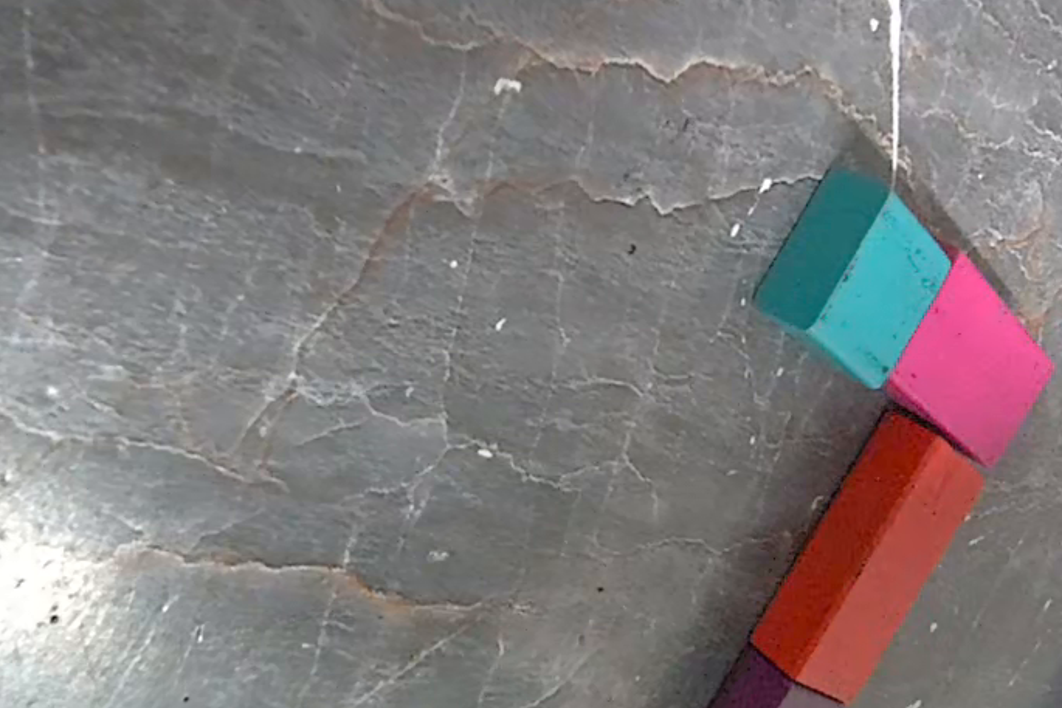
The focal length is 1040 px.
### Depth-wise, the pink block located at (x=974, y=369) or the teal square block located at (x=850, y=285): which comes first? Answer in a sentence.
For the pink block located at (x=974, y=369) versus the teal square block located at (x=850, y=285), closer to the camera is the teal square block.

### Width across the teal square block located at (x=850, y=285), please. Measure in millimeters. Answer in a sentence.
Side to side, the width of the teal square block located at (x=850, y=285) is about 32 millimeters.

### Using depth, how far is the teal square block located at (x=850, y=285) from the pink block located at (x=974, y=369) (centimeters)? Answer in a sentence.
The estimated distance from the pink block located at (x=974, y=369) to the teal square block located at (x=850, y=285) is 5.3 centimeters.

